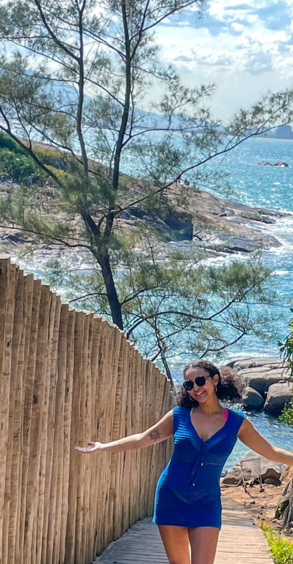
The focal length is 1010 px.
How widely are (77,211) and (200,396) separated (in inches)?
492

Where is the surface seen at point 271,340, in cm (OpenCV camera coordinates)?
(230, 107, 1848)

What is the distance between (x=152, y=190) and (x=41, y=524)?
1306 centimetres

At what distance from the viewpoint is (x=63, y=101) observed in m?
18.4

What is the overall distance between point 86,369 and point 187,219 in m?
11.9

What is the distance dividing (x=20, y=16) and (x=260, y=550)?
11642 millimetres

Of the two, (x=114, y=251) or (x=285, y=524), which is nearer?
(x=285, y=524)

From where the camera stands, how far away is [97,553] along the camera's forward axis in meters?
7.82

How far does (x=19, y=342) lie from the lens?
503 centimetres

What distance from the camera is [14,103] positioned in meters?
17.9

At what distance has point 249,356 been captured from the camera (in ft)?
110

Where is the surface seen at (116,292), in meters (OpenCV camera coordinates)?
(-0.54, 0.20, 18.54)

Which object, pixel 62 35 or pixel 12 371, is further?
pixel 62 35

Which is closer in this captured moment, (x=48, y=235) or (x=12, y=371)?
(x=12, y=371)

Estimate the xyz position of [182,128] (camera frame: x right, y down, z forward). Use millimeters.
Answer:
(657, -2703, 18315)

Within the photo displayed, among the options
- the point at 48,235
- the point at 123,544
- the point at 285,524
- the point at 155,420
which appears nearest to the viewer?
the point at 123,544

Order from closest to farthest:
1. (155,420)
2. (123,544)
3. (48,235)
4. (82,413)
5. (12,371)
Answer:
(12,371) → (82,413) → (123,544) → (155,420) → (48,235)

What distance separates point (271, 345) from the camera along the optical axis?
3729cm

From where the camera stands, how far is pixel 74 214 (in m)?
18.0

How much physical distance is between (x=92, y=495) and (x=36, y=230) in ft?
34.2

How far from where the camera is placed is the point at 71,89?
18.4 m

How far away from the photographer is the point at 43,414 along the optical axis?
18.4 feet

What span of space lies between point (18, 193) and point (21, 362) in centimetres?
1296
